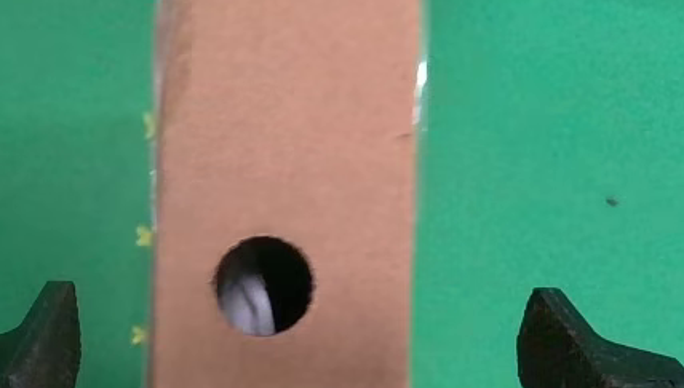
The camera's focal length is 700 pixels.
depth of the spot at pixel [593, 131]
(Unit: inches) That's 16.1 in.
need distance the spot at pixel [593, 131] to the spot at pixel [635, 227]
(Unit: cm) Close to 5.8 cm.
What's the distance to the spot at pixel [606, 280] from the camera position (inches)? Close to 15.7 in.
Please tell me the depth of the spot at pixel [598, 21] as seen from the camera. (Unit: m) Roughly 0.417 m.
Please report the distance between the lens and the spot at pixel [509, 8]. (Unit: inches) The spot at pixel [509, 8] sits about 16.1 in away.
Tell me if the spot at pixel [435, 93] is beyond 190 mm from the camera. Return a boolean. True
